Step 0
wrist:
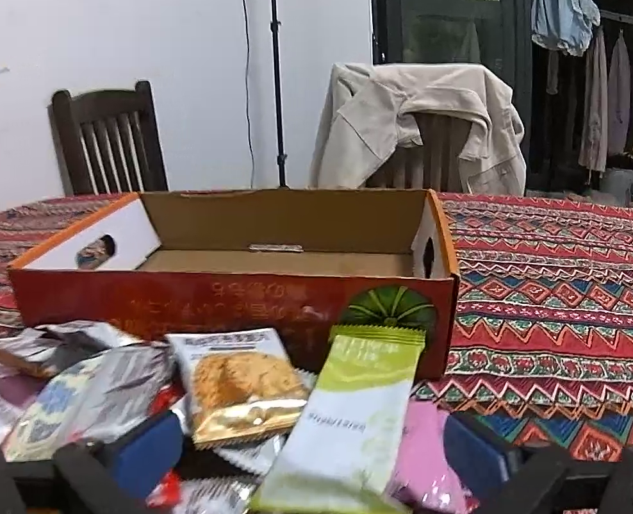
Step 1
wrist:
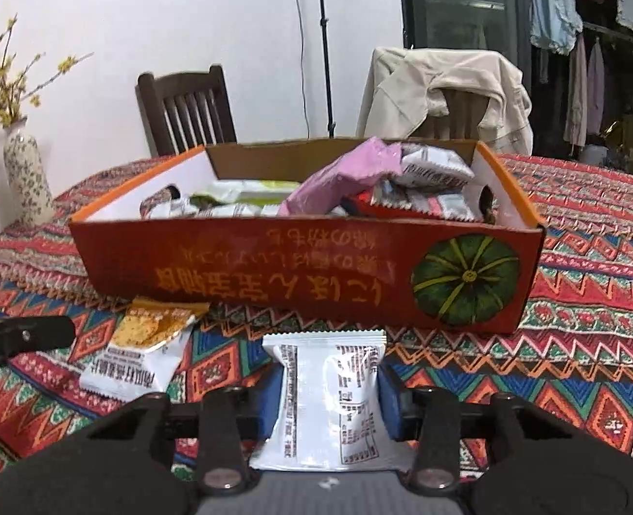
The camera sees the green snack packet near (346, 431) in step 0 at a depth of 179 mm.
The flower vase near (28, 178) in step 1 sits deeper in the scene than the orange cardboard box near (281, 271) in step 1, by 250 mm.
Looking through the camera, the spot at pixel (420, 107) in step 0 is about 1199 mm away.
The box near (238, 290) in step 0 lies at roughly 284 mm from the camera.
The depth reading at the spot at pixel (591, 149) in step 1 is 2613 mm.
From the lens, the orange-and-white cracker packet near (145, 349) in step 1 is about 186 mm away.
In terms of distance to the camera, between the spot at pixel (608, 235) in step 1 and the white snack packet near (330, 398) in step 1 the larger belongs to the spot at pixel (608, 235) in step 1.
